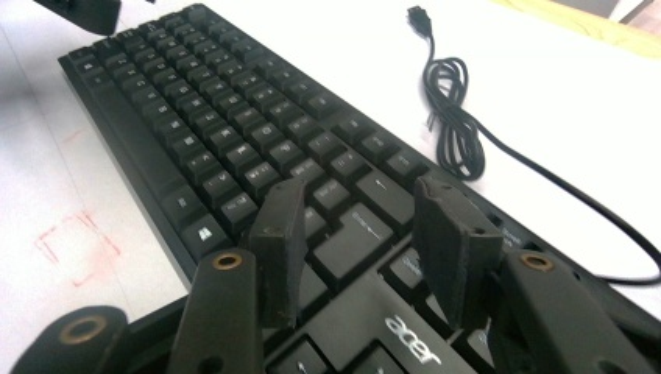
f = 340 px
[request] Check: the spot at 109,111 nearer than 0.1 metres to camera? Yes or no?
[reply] No.
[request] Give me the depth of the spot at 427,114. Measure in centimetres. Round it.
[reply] The spot at 427,114 sits about 23 centimetres away.
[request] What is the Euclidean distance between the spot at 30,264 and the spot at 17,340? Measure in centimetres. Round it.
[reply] Straight line: 4 centimetres.
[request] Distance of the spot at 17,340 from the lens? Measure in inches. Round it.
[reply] About 6 inches from the camera.
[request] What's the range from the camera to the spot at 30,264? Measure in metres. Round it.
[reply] It's roughly 0.17 metres from the lens.
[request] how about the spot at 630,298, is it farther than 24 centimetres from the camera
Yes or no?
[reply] No.
